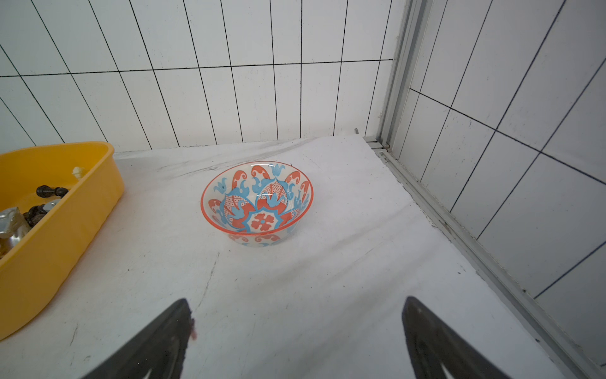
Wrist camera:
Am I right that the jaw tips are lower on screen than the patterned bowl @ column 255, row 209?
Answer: Yes.
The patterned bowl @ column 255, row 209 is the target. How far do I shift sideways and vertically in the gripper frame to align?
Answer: Go 2.1 inches left and 2.3 inches down.
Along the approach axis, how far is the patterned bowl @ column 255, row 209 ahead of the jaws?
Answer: Around 6.9 inches to go.
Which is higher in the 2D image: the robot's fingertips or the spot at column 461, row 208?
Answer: In the 2D image, the spot at column 461, row 208 appears higher than the robot's fingertips.
